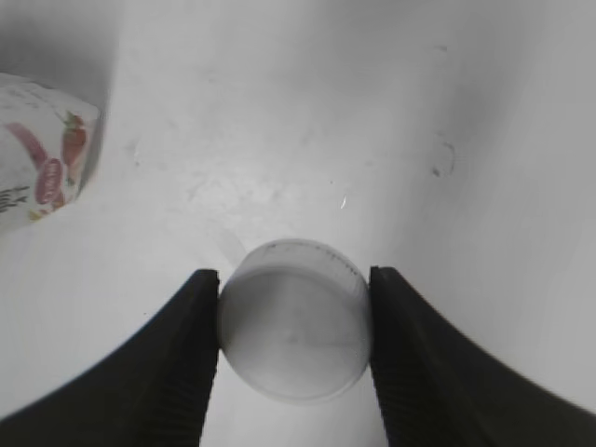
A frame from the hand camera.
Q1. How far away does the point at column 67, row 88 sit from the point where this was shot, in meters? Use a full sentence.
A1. The camera is separated from the point at column 67, row 88 by 0.24 meters.

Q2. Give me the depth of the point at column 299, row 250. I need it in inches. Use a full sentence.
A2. The distance between the lens and the point at column 299, row 250 is 5 inches.

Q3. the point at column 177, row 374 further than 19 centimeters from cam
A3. nope

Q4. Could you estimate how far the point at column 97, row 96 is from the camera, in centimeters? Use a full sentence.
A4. Along the camera's viewing axis, the point at column 97, row 96 is 24 centimeters out.

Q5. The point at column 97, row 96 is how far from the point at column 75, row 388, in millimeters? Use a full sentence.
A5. The distance separating the point at column 75, row 388 and the point at column 97, row 96 is roughly 199 millimeters.

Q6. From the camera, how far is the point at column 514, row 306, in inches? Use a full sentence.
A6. Looking through the camera, the point at column 514, row 306 is about 10 inches away.

